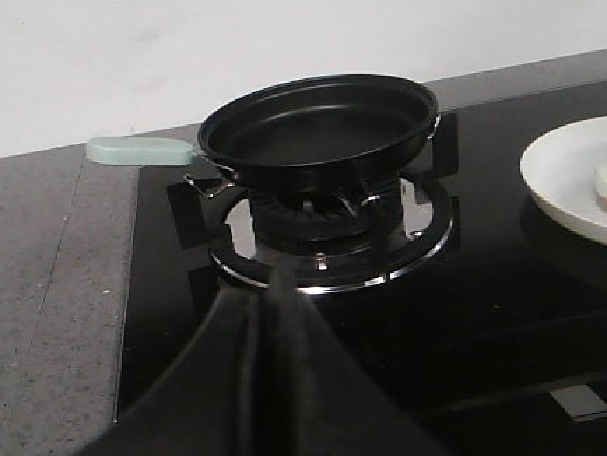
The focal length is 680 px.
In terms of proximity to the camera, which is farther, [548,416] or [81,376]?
[81,376]

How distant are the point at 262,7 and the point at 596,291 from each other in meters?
0.439

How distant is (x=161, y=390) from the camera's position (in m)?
0.086

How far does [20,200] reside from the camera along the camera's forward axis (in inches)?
24.67

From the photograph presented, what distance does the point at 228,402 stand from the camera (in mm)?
82

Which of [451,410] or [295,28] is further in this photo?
[295,28]

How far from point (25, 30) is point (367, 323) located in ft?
1.545

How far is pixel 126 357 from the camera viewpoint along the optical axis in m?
0.412

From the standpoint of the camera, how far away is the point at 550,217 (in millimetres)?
479

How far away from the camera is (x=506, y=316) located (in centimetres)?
40.3

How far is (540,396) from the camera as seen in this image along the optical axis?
0.348 m

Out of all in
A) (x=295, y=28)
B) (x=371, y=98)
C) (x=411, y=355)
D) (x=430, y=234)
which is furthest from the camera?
(x=295, y=28)

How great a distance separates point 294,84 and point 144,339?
9.38 inches

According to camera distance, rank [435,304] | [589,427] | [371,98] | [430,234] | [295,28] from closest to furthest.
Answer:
[589,427] < [435,304] < [430,234] < [371,98] < [295,28]

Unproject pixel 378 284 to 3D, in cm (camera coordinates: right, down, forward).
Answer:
(4.7, 3.6, 44.2)

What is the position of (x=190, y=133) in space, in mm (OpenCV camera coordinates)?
(-120, -101, 722)

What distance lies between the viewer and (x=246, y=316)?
0.109 m

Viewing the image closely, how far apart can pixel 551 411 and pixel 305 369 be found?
0.283 m

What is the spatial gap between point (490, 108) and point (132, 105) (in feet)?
1.209

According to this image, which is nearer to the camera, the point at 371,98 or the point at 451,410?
the point at 451,410

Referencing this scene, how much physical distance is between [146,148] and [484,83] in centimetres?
46.5

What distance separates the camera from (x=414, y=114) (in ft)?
1.587

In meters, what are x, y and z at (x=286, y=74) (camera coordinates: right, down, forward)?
(-0.019, -0.166, 0.735)
